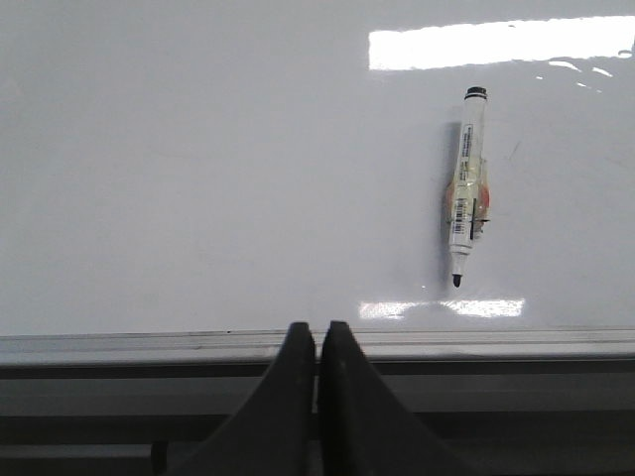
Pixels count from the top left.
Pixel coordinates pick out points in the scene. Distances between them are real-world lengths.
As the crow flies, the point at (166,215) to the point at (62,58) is 6.0 inches.
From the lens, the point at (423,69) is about 14.6 inches away.
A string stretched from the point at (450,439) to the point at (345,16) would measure 13.4 inches.
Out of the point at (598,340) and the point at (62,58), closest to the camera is the point at (598,340).
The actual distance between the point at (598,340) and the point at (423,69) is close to 8.8 inches.
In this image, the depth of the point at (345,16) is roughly 15.0 inches.
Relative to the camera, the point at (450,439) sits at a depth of 15.2 inches.
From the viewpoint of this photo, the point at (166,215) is 13.7 inches away.
